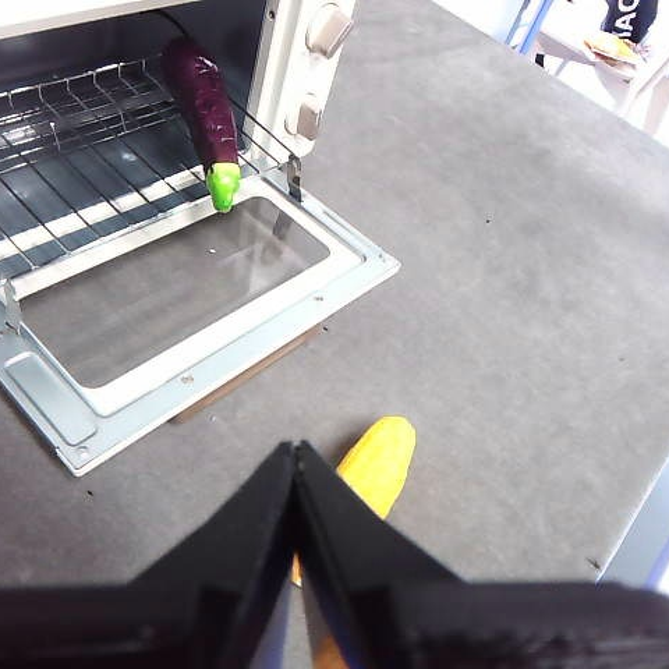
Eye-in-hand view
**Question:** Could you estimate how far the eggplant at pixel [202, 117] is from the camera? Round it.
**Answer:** I'd say 18 in.

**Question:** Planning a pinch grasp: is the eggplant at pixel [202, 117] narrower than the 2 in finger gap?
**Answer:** Yes.

